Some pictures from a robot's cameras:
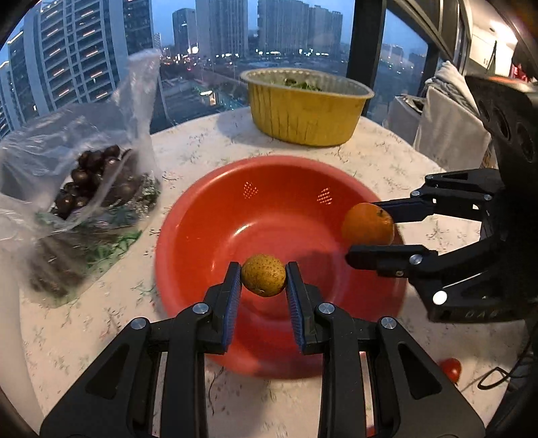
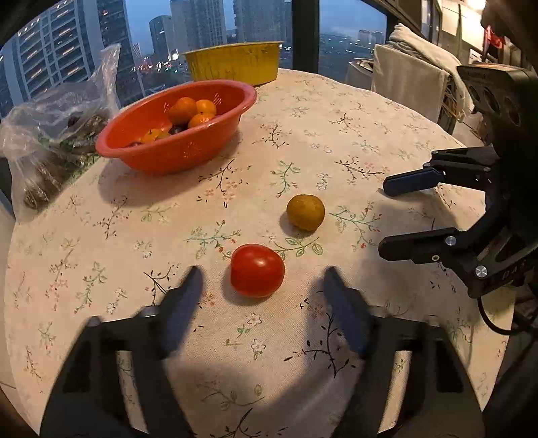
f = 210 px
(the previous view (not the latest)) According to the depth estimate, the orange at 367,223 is 13.1 cm from the camera.
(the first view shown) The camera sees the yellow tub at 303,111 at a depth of 27.7 cm.
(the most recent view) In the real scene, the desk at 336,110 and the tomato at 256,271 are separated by 29.7 cm, point to point.
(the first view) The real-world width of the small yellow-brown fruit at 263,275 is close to 2.5 cm.
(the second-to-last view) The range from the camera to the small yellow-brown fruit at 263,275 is 11.1 cm.
